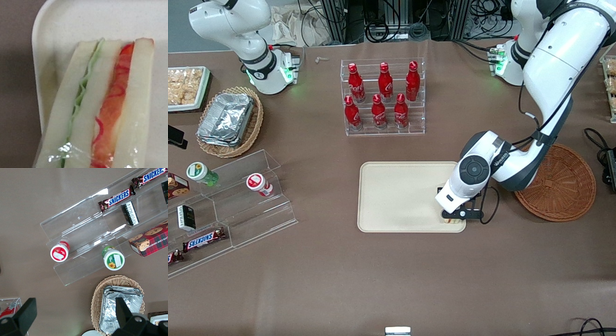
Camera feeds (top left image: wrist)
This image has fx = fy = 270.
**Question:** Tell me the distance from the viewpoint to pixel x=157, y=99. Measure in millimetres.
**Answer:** 186 mm

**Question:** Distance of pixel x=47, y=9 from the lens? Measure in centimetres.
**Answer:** 18.3 cm

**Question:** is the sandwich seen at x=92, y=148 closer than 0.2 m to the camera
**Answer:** yes

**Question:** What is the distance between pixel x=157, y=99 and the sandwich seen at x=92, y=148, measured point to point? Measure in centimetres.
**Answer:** 8.9 cm

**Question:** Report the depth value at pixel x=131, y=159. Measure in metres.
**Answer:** 0.111 m

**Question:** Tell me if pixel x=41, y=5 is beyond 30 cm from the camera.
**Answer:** no

